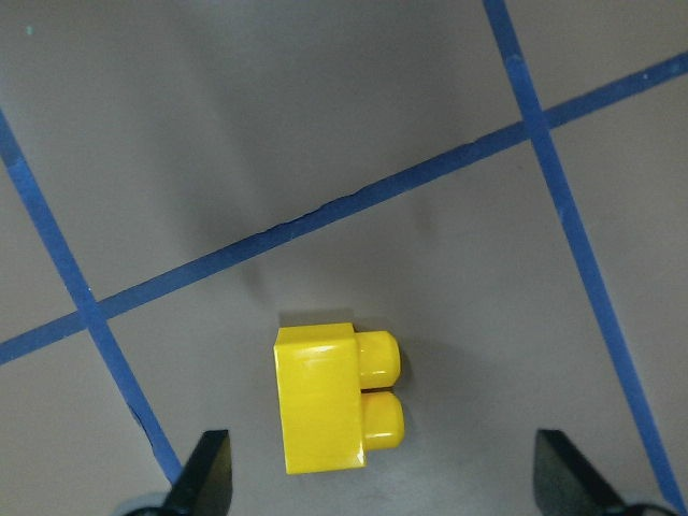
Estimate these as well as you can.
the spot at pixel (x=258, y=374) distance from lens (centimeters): 25.3
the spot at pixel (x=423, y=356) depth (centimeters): 25.4
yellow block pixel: (x=324, y=399)
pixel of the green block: not in this picture
